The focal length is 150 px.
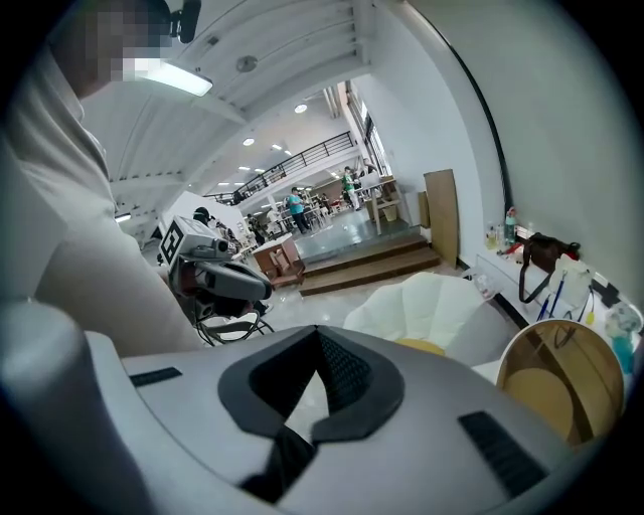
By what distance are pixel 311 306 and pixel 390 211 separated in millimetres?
2321

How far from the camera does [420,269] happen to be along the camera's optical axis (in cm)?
160.6

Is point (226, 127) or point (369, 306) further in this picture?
point (226, 127)

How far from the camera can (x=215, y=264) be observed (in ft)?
0.64

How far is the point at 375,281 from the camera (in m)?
1.77

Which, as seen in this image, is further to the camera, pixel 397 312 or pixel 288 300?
pixel 288 300

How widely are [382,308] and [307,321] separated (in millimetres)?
958

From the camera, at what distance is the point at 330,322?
1.44 m

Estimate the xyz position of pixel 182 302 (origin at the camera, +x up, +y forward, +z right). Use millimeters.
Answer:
(-76, 179, -205)

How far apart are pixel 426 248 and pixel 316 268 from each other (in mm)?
1577

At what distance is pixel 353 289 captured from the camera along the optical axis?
180.3cm

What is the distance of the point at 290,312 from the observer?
182.8 centimetres

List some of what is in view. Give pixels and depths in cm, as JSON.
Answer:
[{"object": "sofa", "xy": [428, 301], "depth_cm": 73.0}]

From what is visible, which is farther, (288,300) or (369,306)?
(288,300)

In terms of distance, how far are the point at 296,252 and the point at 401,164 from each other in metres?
2.31

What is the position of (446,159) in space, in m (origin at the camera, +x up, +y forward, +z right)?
(0.846, 1.015, 1.169)

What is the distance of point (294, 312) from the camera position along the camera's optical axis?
179.8 cm

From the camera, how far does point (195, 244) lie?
0.19m
